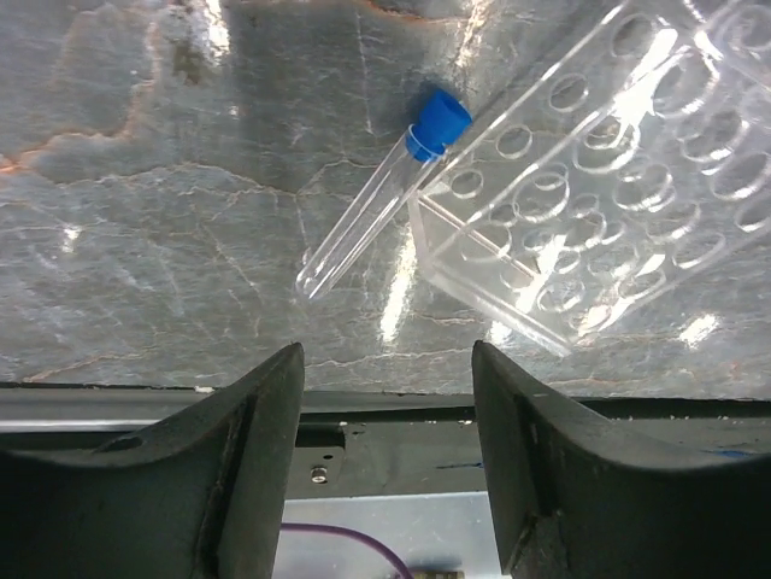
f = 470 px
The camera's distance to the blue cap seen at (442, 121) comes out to 13 cm.
